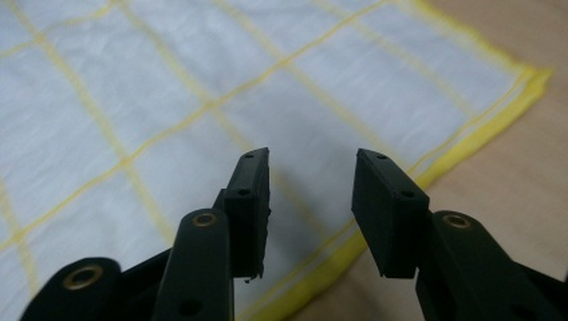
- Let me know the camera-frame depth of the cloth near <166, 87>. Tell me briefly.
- Roughly 0.199m from the viewpoint.
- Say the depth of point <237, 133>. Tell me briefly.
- About 0.180m.
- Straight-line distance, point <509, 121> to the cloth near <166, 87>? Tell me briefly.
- It's about 0.217m.
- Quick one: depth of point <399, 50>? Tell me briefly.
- Roughly 0.196m from the viewpoint.
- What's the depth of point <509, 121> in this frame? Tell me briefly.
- Estimated at 0.170m.
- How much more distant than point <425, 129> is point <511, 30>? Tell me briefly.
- Point <511, 30> is farther by 0.026m.
